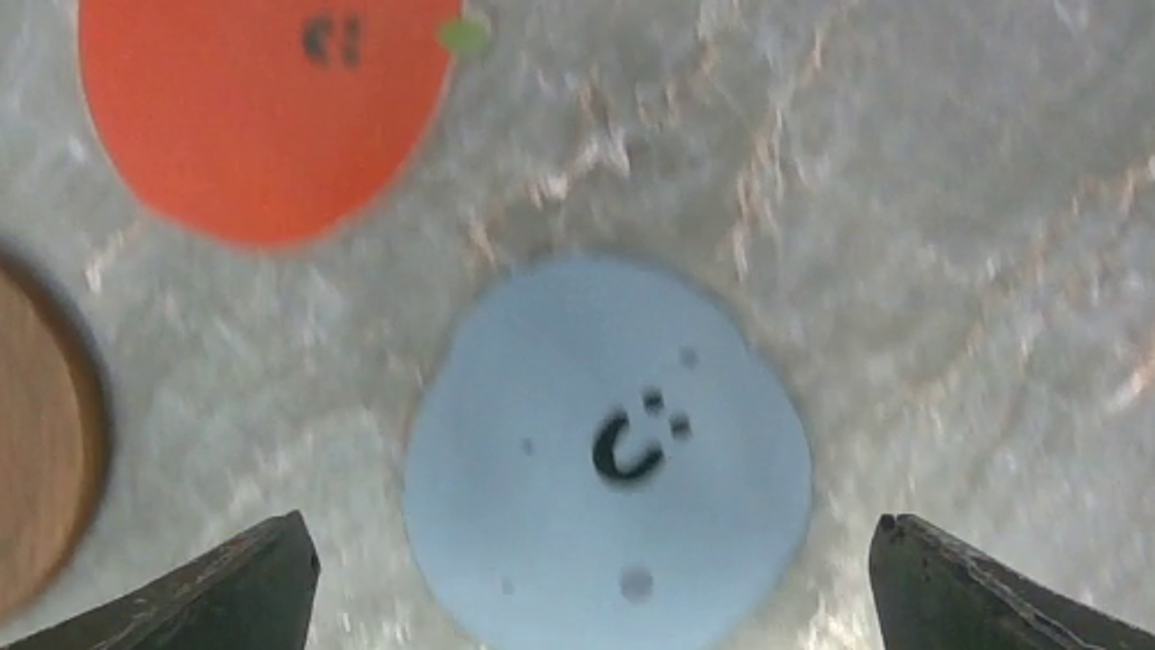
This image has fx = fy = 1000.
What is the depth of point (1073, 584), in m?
0.21
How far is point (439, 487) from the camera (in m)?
0.21
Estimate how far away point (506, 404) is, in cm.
20.5
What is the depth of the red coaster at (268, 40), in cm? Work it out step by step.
Actual size ≈ 7.5 cm
Edges: (79, 58), (450, 58)
Apparent size = 450 − 79 = 371 px
Distance from the camera = focal length × actual size / apparent size = 1000 × 7.5 / 371 = 20.2 cm
